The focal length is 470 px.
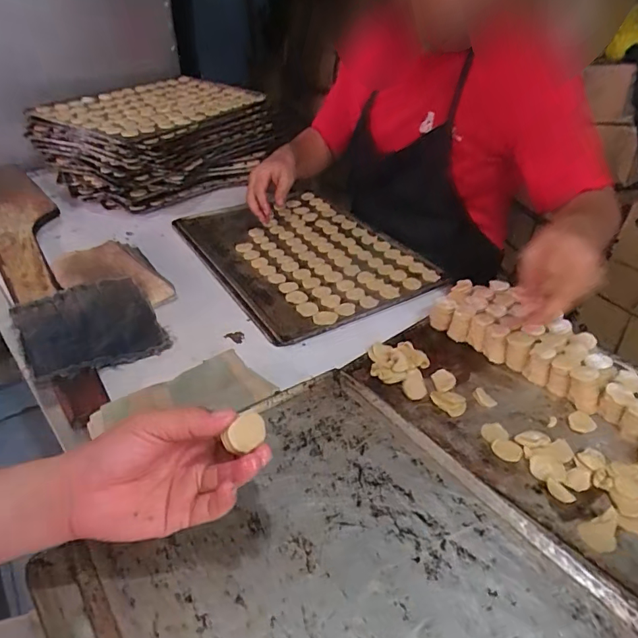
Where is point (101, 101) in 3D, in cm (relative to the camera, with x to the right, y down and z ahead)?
(-49.9, -50.0, 107.8)

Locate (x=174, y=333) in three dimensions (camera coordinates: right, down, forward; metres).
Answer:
(-0.207, 0.020, 0.672)

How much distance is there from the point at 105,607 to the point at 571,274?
0.518 m

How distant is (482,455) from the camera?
1.706 ft

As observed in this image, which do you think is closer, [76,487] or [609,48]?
[76,487]

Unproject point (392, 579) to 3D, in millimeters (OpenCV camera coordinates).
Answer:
(60, 212, 381)

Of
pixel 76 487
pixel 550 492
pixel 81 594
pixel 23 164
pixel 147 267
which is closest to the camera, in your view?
pixel 76 487

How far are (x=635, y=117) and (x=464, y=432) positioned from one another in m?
1.465

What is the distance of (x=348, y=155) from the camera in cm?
104.1

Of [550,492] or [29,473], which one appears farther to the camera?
[550,492]

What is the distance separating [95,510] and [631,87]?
1.815m

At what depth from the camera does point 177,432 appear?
334 mm

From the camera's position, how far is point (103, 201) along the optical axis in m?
1.023

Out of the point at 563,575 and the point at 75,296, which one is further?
the point at 75,296

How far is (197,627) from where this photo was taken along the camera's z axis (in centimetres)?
34.5

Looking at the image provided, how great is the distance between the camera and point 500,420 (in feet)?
1.849

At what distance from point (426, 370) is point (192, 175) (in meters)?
0.703

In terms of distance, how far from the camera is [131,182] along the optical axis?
3.047 ft

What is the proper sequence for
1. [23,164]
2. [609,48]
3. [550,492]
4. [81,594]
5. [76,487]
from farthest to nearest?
[609,48], [23,164], [550,492], [81,594], [76,487]

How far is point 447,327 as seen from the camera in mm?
693

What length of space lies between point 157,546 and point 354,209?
76.7 cm

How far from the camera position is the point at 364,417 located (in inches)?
20.56

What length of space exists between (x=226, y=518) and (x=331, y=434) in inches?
5.51
